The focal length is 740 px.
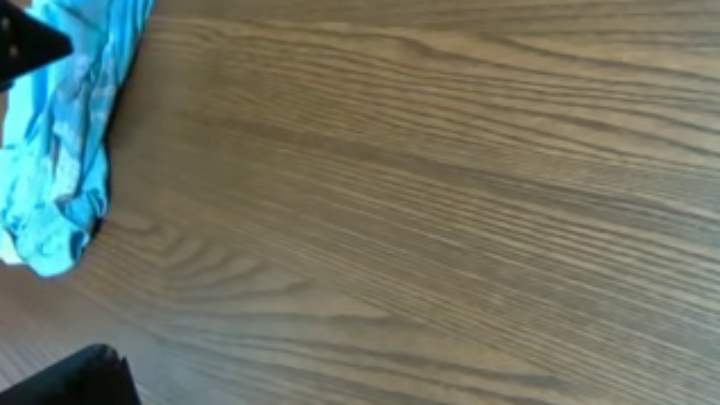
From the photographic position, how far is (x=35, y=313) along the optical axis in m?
0.739

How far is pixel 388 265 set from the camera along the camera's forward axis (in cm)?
43.5

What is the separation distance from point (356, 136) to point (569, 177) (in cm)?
15.0

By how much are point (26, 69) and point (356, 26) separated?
0.233 metres

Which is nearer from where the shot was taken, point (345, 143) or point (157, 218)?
point (345, 143)

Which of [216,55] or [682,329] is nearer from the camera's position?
[682,329]

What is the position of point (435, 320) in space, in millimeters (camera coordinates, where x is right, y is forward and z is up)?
(43, 409, -64)

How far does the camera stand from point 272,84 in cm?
51.6

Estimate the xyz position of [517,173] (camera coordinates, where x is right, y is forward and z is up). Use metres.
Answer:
(0.082, 0.374, 0.015)

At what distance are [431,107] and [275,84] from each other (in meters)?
0.141

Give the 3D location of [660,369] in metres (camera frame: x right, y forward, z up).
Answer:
(0.133, 0.319, -0.075)

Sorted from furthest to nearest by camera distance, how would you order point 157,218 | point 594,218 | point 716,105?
point 157,218 > point 594,218 > point 716,105

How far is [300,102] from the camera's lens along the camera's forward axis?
0.496m

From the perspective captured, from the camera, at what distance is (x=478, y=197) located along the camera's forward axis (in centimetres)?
39.1

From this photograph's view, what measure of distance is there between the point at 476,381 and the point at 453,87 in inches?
6.22

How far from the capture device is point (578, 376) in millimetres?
347

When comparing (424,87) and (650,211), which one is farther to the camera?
(424,87)

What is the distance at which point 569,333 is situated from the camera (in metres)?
0.351

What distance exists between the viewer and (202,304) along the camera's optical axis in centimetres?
55.8

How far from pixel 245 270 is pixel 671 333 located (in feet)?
0.986

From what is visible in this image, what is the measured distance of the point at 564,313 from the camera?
0.353 meters

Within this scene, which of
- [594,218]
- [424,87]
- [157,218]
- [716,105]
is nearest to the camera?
[716,105]

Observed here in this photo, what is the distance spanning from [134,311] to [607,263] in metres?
0.408
